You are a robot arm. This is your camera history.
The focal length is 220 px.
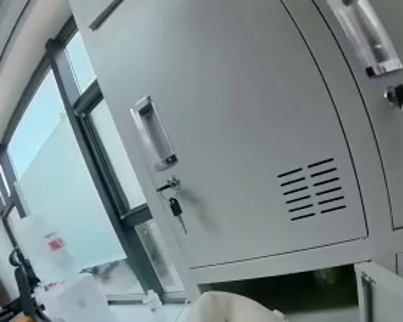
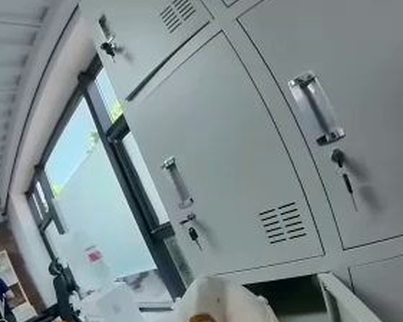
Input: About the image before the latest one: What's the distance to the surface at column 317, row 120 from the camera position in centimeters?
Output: Approx. 22.9 centimeters.
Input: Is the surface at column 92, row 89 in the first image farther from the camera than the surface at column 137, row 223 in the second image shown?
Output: No.
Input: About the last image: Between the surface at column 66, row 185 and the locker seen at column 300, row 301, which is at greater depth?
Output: The surface at column 66, row 185.
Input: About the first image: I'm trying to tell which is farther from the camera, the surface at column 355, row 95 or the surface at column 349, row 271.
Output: The surface at column 349, row 271.
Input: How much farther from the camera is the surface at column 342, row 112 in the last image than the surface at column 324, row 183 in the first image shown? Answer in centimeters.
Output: 6.1 centimeters.
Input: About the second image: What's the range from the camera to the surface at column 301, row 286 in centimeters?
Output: Approx. 53.3 centimeters.
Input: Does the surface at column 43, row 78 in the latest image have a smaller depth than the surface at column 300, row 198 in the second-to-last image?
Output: No.
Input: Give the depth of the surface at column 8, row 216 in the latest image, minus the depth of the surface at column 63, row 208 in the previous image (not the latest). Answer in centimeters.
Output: 136.5 centimeters.
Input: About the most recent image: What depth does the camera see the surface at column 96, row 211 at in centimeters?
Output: Approx. 193.8 centimeters.
